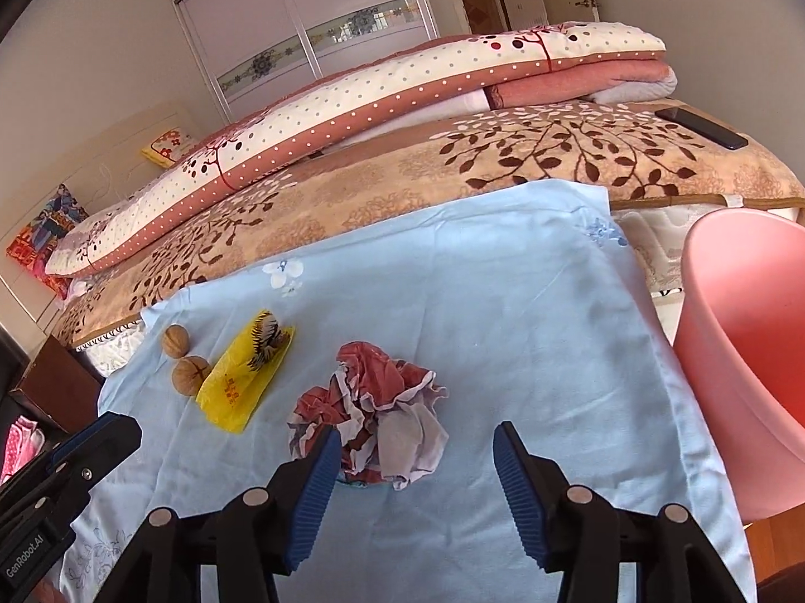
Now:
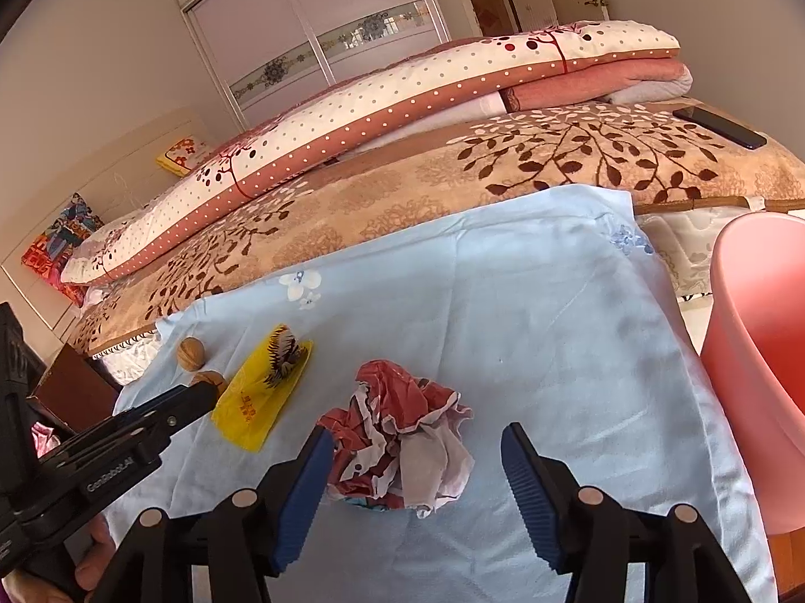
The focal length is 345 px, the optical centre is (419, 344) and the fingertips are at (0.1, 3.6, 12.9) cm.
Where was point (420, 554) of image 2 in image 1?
[397, 528]
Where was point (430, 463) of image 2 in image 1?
[406, 438]
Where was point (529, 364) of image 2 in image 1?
[503, 348]
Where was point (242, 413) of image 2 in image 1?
[226, 396]
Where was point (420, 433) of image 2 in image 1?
[397, 411]
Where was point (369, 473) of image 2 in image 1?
[348, 447]
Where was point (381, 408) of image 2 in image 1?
[359, 386]
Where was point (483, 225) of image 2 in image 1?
[461, 217]
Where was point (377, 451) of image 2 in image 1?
[356, 425]
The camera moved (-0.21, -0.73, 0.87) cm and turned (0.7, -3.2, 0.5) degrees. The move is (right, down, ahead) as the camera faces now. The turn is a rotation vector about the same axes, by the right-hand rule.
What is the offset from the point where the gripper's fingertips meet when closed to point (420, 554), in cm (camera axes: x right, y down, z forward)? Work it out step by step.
Match in image 1: (397, 528)
Lens distortion: too large to triangulate
Depth ≈ 13.6 cm
Right of the camera ≈ 0.1 cm
Down from the camera ≈ 9.5 cm
From the fingertips = (right, down, depth) − fingertips = (0.1, 9.5, 13.6) − (0.1, 3.6, 12.9) = (0.0, 5.9, 0.7) cm
Between the fingers? no
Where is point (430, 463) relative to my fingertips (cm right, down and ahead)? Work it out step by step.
Match in image 1: (406, 438)
Lens distortion: too large to triangulate
Depth ≈ 14.4 cm
Right of the camera ≈ 0.5 cm
Down from the camera ≈ 5.2 cm
From the fingertips = (right, down, depth) − fingertips = (0.5, 5.2, 14.4) − (0.1, 3.6, 12.9) = (0.4, 1.6, 1.5) cm
Between the fingers? no
